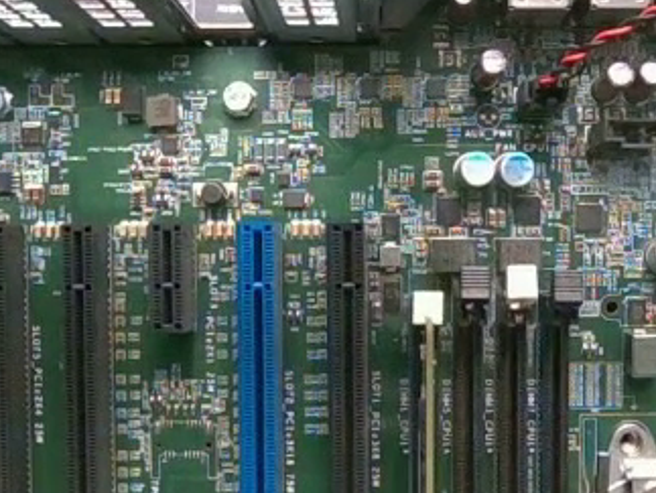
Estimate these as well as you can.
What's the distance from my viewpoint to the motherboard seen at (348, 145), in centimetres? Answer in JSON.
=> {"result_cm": 19.1}
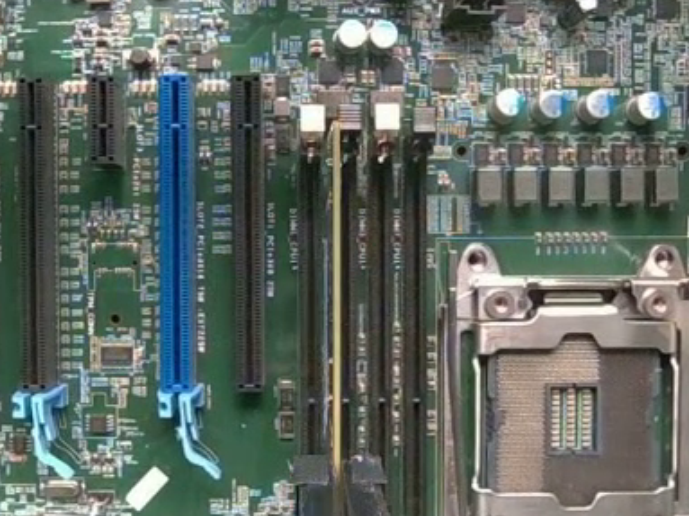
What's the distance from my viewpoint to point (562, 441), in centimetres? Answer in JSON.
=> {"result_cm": 21.5}
